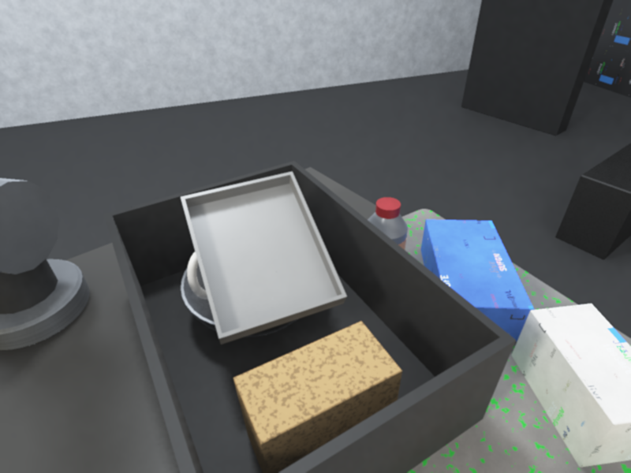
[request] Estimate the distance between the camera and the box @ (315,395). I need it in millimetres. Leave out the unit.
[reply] 313
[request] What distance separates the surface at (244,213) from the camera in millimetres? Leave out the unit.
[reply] 450
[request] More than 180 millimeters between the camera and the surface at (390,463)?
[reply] Yes.
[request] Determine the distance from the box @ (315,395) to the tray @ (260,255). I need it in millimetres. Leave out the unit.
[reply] 163
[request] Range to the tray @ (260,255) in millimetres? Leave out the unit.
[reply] 426
